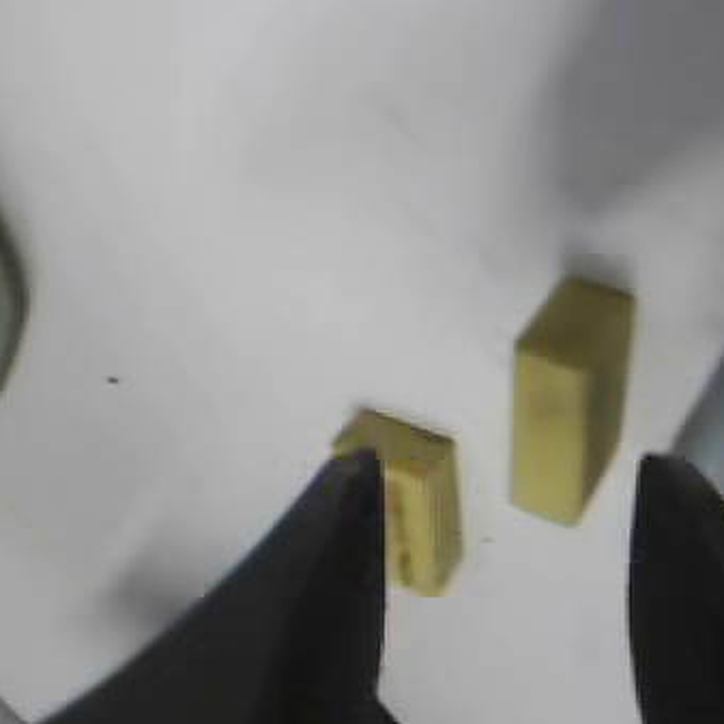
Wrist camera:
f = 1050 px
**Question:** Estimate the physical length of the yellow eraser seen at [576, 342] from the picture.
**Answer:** About 4.1cm.

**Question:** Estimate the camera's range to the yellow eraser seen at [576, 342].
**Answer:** Around 16.0cm.

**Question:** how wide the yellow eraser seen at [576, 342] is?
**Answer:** Around 1.8cm across.

